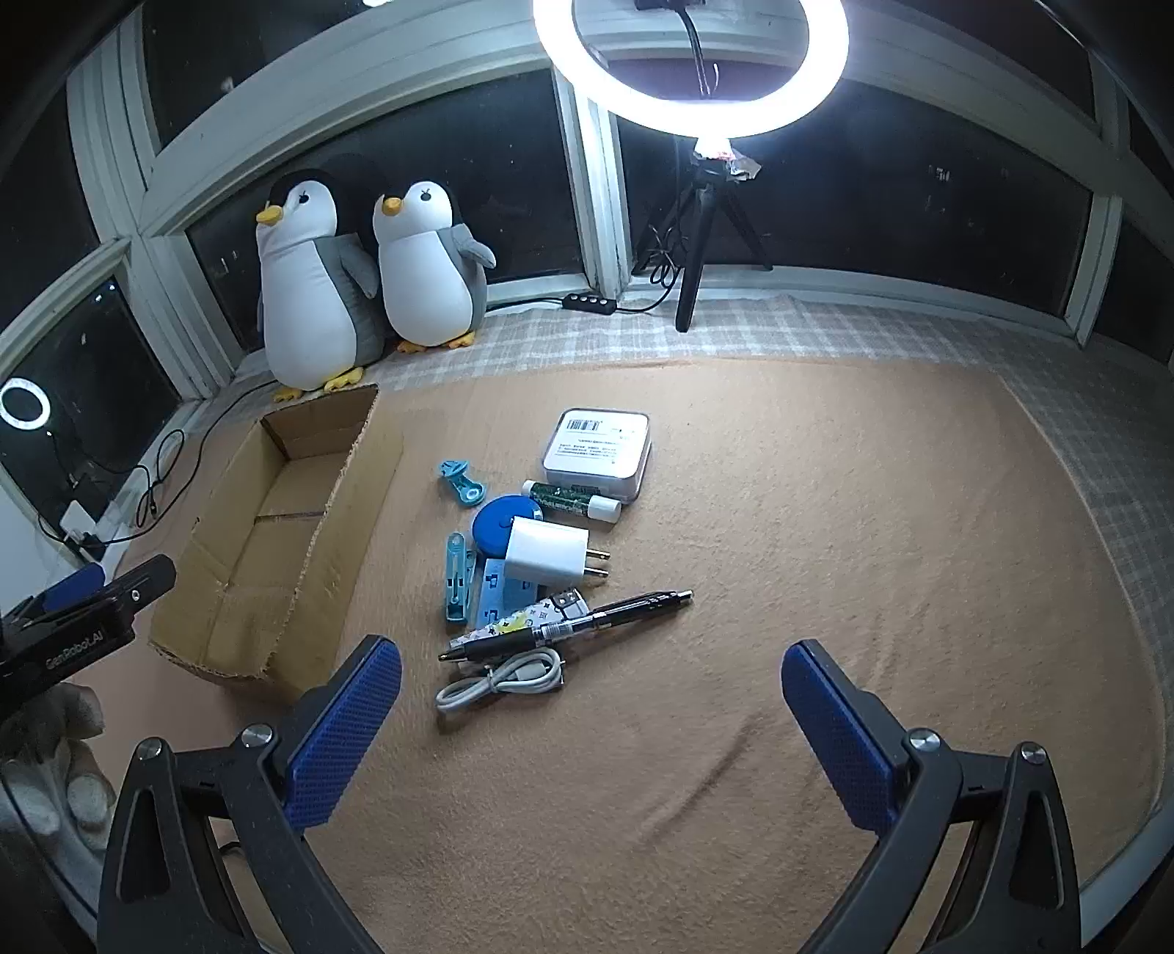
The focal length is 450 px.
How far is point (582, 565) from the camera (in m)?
0.263
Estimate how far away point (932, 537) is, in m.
0.256
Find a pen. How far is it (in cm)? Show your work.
Pixel: (637, 607)
Edges: (445, 661), (692, 594)
Span in pixels = √((692 - 445)² + (661 - 594)²) = 256 px
Actual span ≈ 14.9 cm
Depth = focal length × actual span / span in pixels = 450 × 14.9 / 256 = 26.2 cm
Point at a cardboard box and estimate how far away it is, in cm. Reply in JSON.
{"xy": [254, 610], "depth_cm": 28.8}
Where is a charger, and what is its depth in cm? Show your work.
Pixel: (548, 555)
Edges: (552, 587), (564, 525)
Span in pixels = √((564 - 552)² + (587 - 525)²) = 63 px
Actual span ≈ 3.7 cm
Depth = focal length × actual span / span in pixels = 450 × 3.7 / 63 = 26.4 cm
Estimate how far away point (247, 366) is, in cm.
61.4
